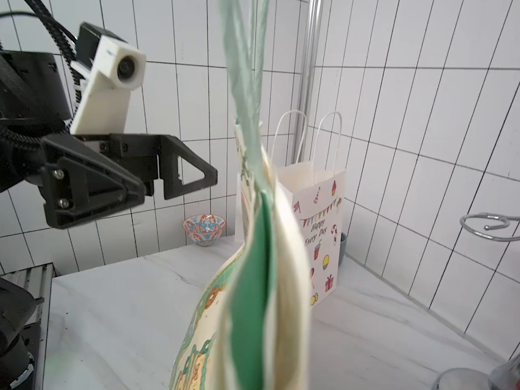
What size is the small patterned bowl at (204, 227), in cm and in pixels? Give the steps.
Actual size ≈ 10.0 cm
Opposite edges: (191, 239), (215, 215)
Size in the image = √((215 − 191)² + (239 − 215)²) = 34 px
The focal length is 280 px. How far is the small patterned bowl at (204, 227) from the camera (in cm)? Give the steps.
Depth = focal length × actual size / size in the image = 280 × 10.0 / 34 = 82.4 cm
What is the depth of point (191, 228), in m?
0.785
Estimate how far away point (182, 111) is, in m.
0.687
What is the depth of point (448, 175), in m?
0.560
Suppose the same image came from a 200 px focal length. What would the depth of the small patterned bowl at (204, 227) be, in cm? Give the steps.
Depth = focal length × actual size / size in the image = 200 × 10.0 / 34 = 58.8 cm
